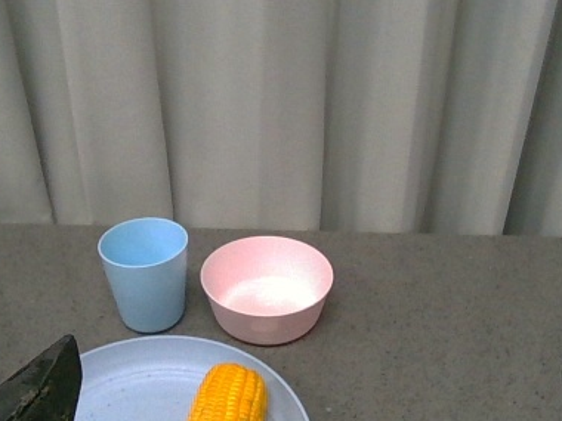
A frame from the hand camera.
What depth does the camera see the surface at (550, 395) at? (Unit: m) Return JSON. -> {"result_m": 0.477}
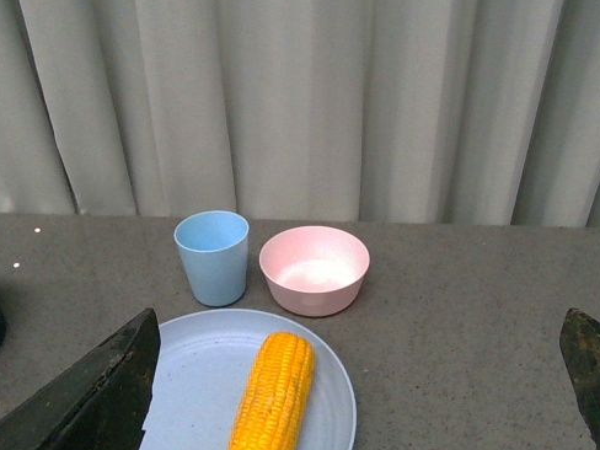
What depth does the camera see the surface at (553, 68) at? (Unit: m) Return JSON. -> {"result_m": 0.594}
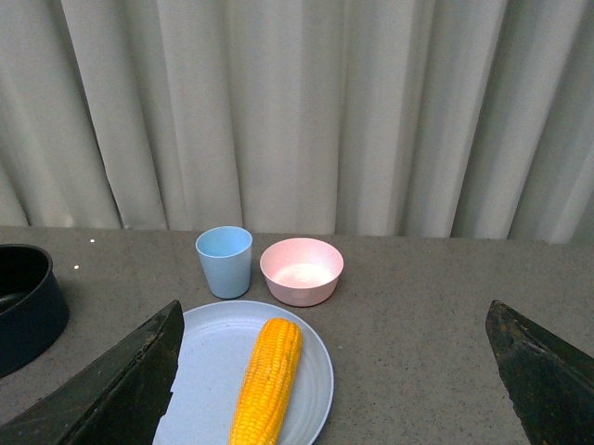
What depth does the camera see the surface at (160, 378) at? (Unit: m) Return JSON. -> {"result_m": 0.085}
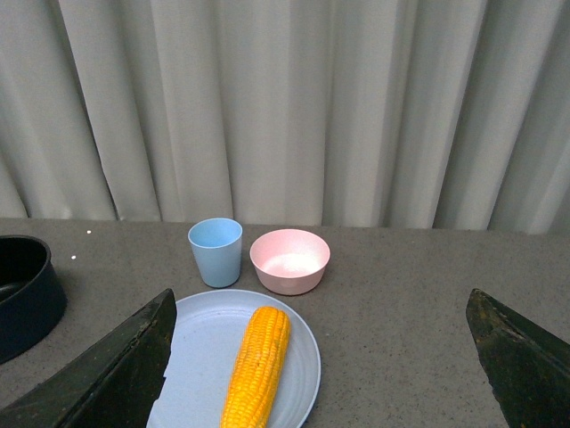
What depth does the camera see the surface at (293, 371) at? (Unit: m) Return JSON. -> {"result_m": 0.399}
